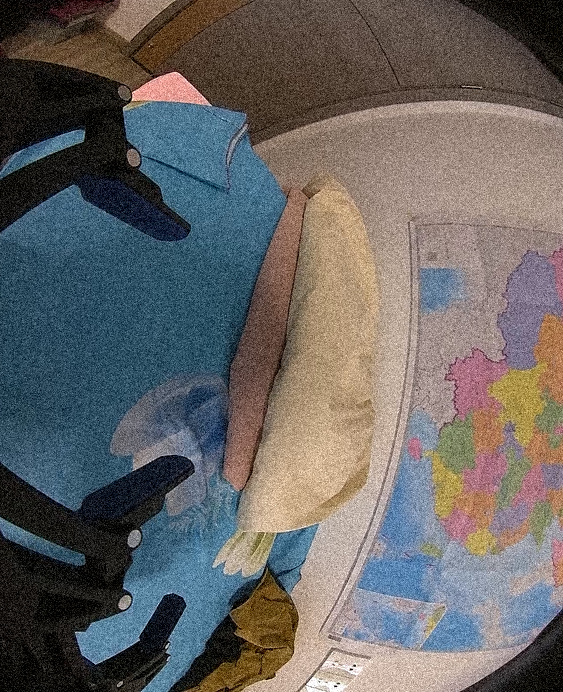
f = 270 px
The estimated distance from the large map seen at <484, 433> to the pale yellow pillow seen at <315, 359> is 13 inches.
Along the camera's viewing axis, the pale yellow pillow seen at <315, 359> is 11 inches out.
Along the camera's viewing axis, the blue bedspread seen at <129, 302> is 7 inches out.
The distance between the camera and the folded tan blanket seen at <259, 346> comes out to 11 inches.
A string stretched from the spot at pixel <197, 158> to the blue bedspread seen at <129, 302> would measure 7 inches.
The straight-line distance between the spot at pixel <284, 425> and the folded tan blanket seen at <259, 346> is 3 inches.
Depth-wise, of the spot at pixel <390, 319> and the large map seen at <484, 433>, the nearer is the large map seen at <484, 433>.
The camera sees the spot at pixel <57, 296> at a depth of 6 inches.
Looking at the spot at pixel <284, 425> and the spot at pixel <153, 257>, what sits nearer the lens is the spot at pixel <153, 257>.
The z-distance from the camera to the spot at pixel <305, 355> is 11 inches.
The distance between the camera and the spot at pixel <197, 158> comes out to 9 inches.
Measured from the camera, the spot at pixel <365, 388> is 14 inches away.
